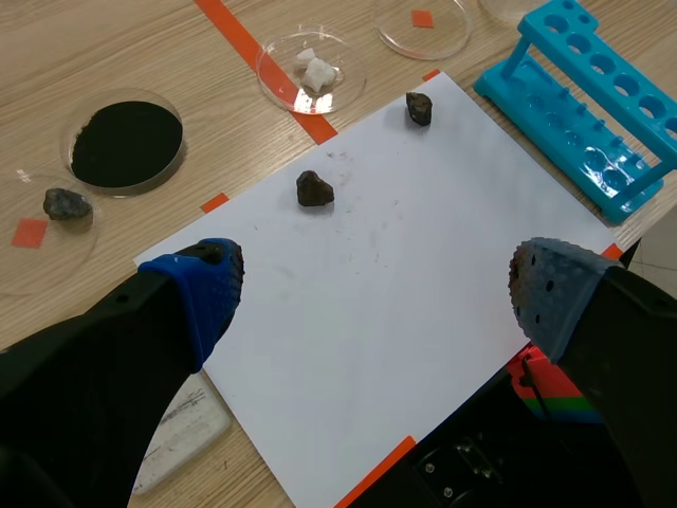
**Question:** Depth estimate for the point at column 444, row 137, please. A rough figure will do. Don't use digits.
**Answer:** thirty-four centimetres

**Question:** the point at column 553, row 377 further than 20 centimetres from cam
Return a boolean.
**Answer:** true

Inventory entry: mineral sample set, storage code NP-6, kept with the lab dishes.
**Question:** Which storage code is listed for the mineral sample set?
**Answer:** The storage code listed is NP-6.

**Question:** hey which is further back, the point at column 413, row 445 or the white paper at column 371, row 266
**Answer:** the white paper at column 371, row 266

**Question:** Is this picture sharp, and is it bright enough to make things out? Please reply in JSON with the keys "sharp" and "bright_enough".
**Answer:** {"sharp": true, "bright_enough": true}

**Question:** Nearer to camera: the point at column 412, row 147, or the point at column 325, row 488?
**Answer:** the point at column 325, row 488

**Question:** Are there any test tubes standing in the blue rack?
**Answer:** No, it looks empty.

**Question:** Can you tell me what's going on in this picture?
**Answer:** Two dark gripper fingers with blue tips reach over a white sheet holding two dark rocks, with clear dishes of samples and a blue test tube rack around it on a wooden table.

